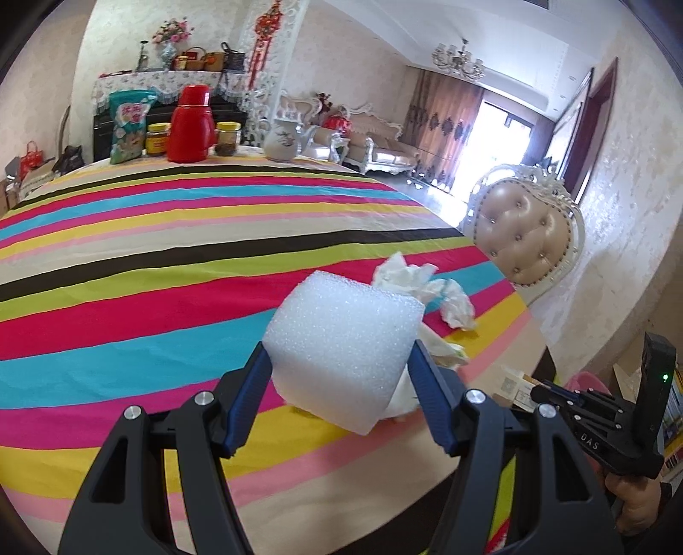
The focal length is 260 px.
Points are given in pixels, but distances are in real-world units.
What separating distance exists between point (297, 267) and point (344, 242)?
0.118 meters

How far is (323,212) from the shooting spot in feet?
1.741

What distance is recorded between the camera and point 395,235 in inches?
21.06

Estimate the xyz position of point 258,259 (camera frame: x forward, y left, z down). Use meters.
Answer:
(0.349, 0.113, -0.029)

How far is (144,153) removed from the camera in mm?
619

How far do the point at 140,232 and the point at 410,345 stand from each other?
422mm

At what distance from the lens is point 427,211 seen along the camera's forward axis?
29.50 inches

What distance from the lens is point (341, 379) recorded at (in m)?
0.103

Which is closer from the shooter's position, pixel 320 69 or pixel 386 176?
pixel 320 69

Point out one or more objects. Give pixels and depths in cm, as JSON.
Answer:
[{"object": "foam block", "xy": [341, 346], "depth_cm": 10.8}]

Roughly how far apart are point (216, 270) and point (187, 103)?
23.70 inches

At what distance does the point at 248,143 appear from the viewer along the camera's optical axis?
2288 millimetres

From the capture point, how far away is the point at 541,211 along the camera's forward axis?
801 millimetres

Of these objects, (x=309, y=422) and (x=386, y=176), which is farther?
(x=386, y=176)

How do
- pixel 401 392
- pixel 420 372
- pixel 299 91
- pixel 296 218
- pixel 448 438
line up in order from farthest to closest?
pixel 299 91
pixel 296 218
pixel 401 392
pixel 420 372
pixel 448 438

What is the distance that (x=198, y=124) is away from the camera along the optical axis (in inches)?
22.39

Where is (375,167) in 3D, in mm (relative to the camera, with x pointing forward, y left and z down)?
(3959, -567, -1837)

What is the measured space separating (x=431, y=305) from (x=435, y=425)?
306mm
